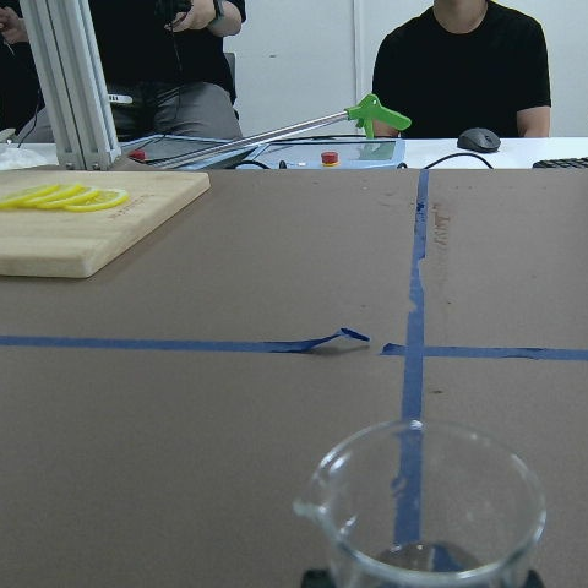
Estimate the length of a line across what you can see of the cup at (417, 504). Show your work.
Real size: about 9.2 cm
Edges: (294, 504), (544, 504)
Size in the image = 544 - 294 = 250 px
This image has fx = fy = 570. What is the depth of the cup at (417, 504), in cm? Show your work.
Distance from the camera = focal length * real size / size in the image = 570 * 9.2 / 250 = 21.0 cm
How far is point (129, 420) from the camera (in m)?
0.266
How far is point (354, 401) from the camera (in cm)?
27.5
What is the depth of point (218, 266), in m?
0.428
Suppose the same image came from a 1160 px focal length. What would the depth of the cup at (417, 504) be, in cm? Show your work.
Distance from the camera = focal length * real size / size in the image = 1160 * 9.2 / 250 = 42.7 cm
